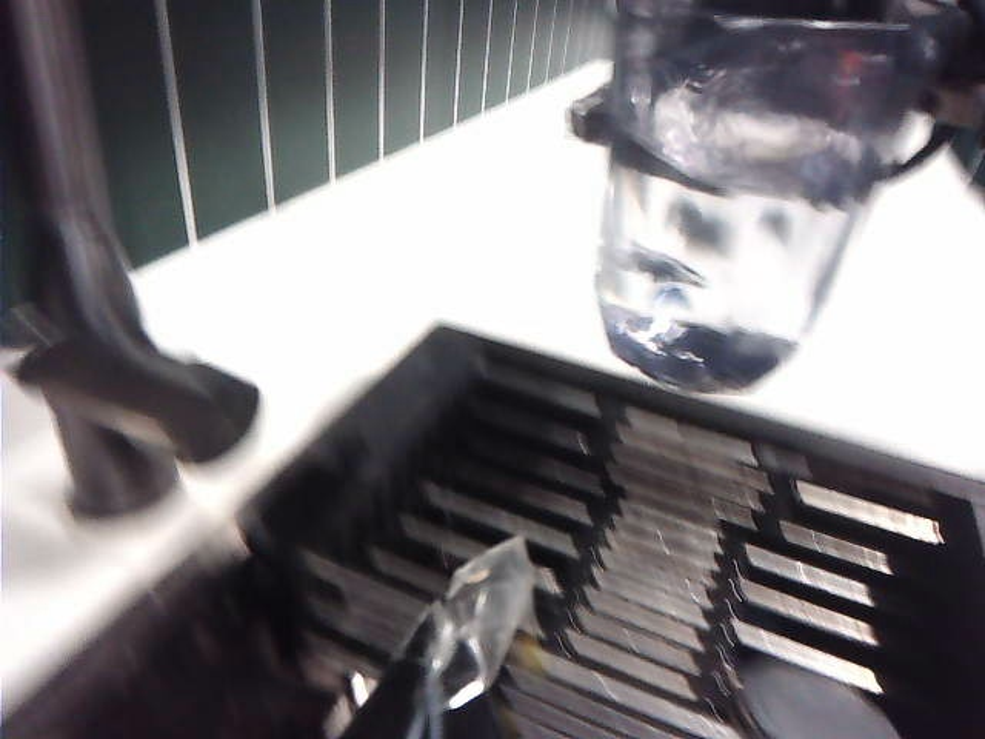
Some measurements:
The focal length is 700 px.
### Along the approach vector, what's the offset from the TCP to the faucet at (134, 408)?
Still 0.151 meters.

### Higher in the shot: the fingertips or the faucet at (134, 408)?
In the shot, the faucet at (134, 408) appears higher than the fingertips.

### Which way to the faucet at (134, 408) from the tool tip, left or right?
Hmm, left.

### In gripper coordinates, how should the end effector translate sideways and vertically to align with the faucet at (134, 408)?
Go 0.127 meters left and 0.056 meters down.

